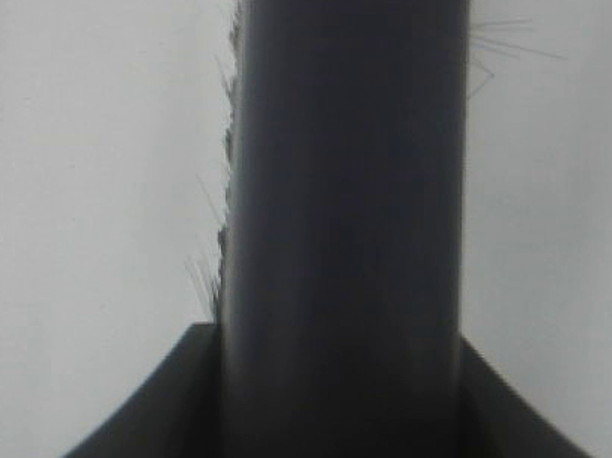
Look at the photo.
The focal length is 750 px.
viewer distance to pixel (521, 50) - 29cm
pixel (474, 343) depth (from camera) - 30cm
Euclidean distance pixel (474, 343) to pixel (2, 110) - 20cm
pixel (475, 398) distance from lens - 9cm
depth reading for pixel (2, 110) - 26cm
